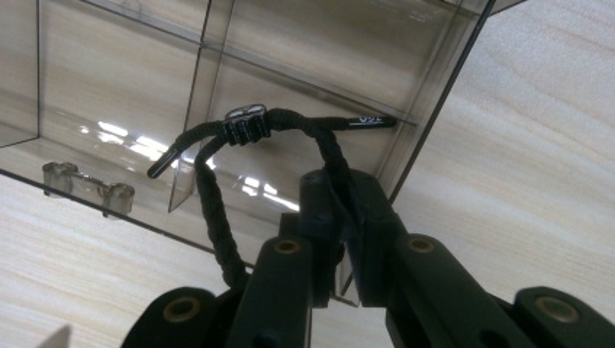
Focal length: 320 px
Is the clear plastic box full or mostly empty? Mostly empty
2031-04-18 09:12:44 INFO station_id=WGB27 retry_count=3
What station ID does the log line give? The station ID in the log line is WGB27.
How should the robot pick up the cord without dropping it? Close the jaws firmly around the braided part of the cord and lift it slowly so it doesn't slip out.
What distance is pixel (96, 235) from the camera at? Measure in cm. ~15.3 centimeters.
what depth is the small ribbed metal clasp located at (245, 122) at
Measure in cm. ~9.2 centimeters.
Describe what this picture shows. A black gripper is at a black braided cord with a ribbed clasp, above a clear plastic box with dividers on a pale wood-grain surface.
